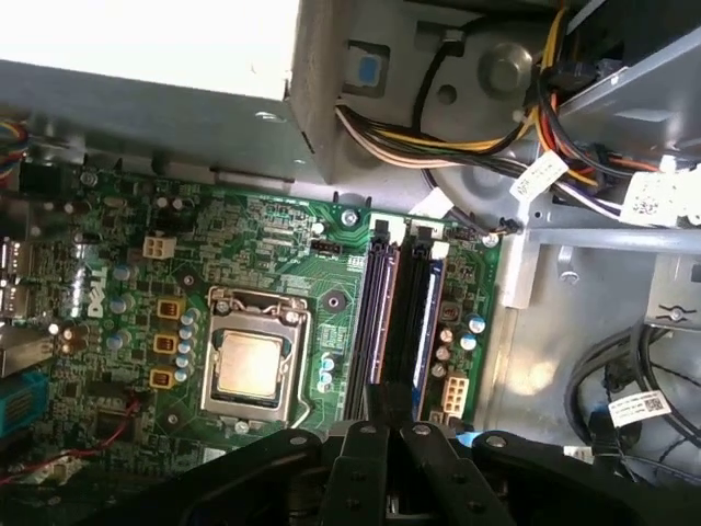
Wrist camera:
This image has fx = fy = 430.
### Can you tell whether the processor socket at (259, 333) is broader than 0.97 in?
Yep

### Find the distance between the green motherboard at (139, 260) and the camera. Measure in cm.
21.5

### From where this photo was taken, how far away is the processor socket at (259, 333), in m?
0.219

